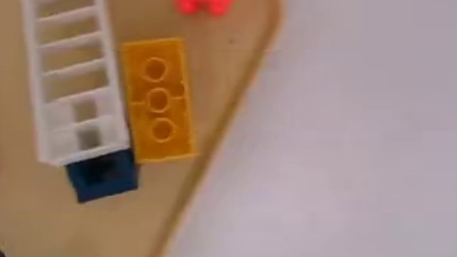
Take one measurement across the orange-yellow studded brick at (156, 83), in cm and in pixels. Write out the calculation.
Physical size ~ 6.4 cm
Edge pixels: (151, 40), (167, 159)
Size in the image = sqrt((167 - 151)**2 + (159 - 40)**2) = 120 px
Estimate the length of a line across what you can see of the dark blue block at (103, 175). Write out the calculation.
Physical size ~ 3.4 cm
Edge pixels: (71, 184), (137, 167)
Size in the image = sqrt((137 - 71)**2 + (184 - 167)**2) = 68 px
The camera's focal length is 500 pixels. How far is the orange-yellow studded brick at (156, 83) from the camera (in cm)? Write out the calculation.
Distance from the camera = focal length * physical size / size in the image = 500 * 6.4 / 120 = 26.7 cm
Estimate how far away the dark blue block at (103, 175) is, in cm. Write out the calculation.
Distance from the camera = focal length * physical size / size in the image = 500 * 3.4 / 68 = 25.0 cm
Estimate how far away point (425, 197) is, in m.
0.30
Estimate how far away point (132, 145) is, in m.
0.27
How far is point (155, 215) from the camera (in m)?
0.29
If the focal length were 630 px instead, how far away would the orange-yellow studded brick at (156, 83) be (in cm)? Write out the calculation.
Distance from the camera = focal length * physical size / size in the image = 630 * 6.4 / 120 = 33.6 cm
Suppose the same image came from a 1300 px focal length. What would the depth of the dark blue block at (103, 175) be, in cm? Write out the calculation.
Distance from the camera = focal length * physical size / size in the image = 1300 * 3.4 / 68 = 65.0 cm
